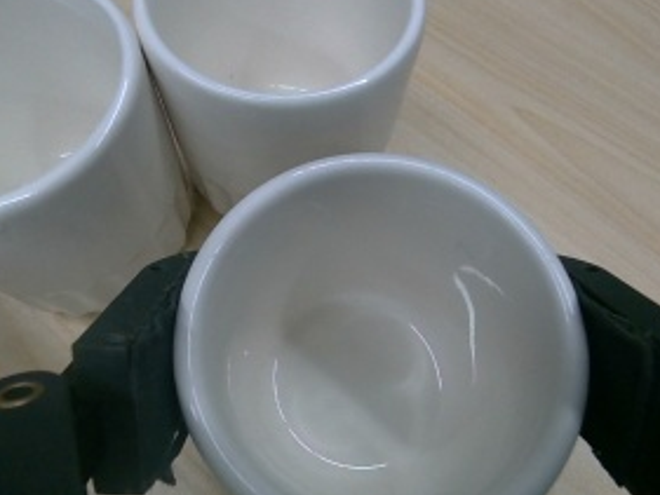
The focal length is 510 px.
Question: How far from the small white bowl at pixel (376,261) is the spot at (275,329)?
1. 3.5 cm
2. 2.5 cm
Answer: 2. 2.5 cm

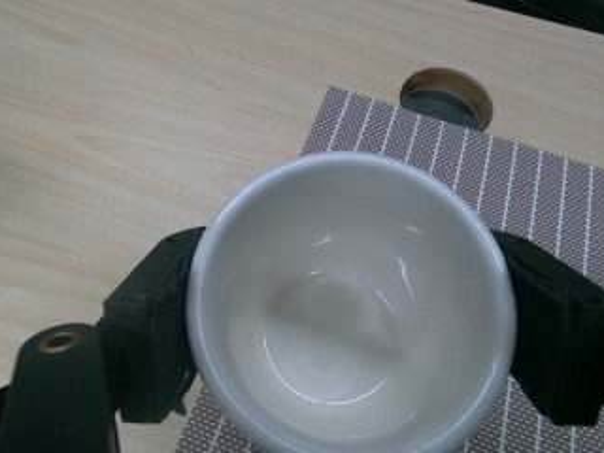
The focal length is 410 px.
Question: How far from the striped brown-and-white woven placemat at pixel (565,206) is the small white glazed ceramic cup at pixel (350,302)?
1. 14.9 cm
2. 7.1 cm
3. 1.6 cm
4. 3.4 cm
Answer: 1. 14.9 cm

